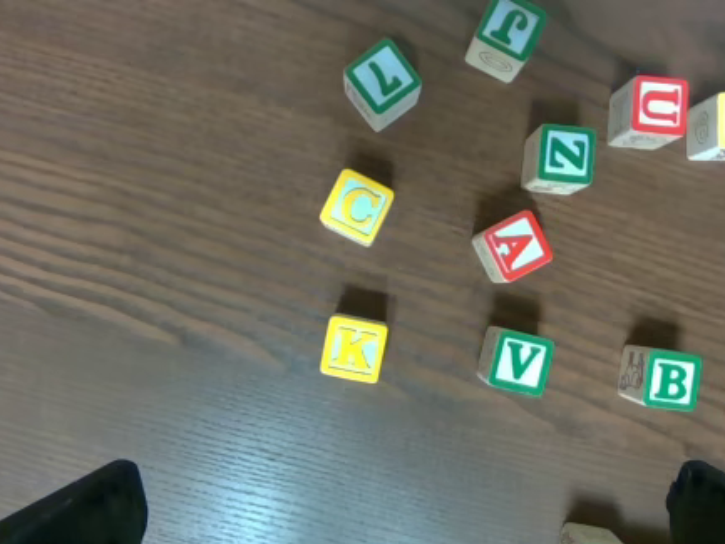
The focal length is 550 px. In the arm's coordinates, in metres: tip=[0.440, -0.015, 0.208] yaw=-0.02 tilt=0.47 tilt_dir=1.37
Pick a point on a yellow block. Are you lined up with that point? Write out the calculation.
Yellow block: pixel (359, 200)
Where the gripper would land: (367, 371)
Offset right in the image ≈ -0.005 m
Offset up in the image ≈ 0.087 m
Image right, in the arm's axes = (cos(yaw), sin(yaw)) = (cos(-0.02), sin(-0.02)) = (1.000, -0.020)
Image up, in the arm's axes = (-sin(yaw), cos(yaw)) = (0.020, 1.000)
Move = offset right * image right + offset up * image up = -0.005 * (1.000, -0.020) + 0.087 * (0.020, 1.000) = (-0.003, 0.087) m
Target = tip + move = (0.440, -0.015) + (-0.003, 0.087) = (0.437, 0.072) m
Distance to move = sqrt((-0.003)^2 + 0.087^2) = 0.087 m
Lined up (within 0.02 m)? 0.087 >= 0.02, so no
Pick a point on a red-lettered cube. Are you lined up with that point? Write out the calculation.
Red-lettered cube: pixel (650, 101)
Where the gripper would land: (367, 371)
Offset right in the image ≈ 0.147 m
Offset up in the image ≈ 0.143 m
Image right, in the arm's axes = (cos(yaw), sin(yaw)) = (cos(-0.02), sin(-0.02)) = (1.000, -0.020)
Image up, in the arm's axes = (-sin(yaw), cos(yaw)) = (0.020, 1.000)
Move = offset right * image right + offset up * image up = 0.147 * (1.000, -0.020) + 0.143 * (0.020, 1.000) = (0.150, 0.140) m
Target = tip + move = (0.440, -0.015) + (0.150, 0.140) = (0.590, 0.125) m
Distance to move = sqrt(0.150^2 + 0.140^2) = 0.205 m
Lined up (within 0.02 m)? 0.205 >= 0.02, so no
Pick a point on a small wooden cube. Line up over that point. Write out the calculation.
Small wooden cube: pixel (382, 81)
Where the gripper would land: (367, 371)
Offset right in the image ≈ 0.006 m
Offset up in the image ≈ 0.148 m
Image right, in the arm's axes = (cos(yaw), sin(yaw)) = (cos(-0.02), sin(-0.02)) = (1.000, -0.020)
Image up, in the arm's axes = (-sin(yaw), cos(yaw)) = (0.020, 1.000)
Move = offset right * image right + offset up * image up = 0.006 * (1.000, -0.020) + 0.148 * (0.020, 1.000) = (0.009, 0.148) m
Target = tip + move = (0.440, -0.015) + (0.009, 0.148) = (0.449, 0.133) m
Distance to move = sqrt(0.009^2 + 0.148^2) = 0.148 m
Lined up already (within 0.02 m)? 0.148 >= 0.02, so no
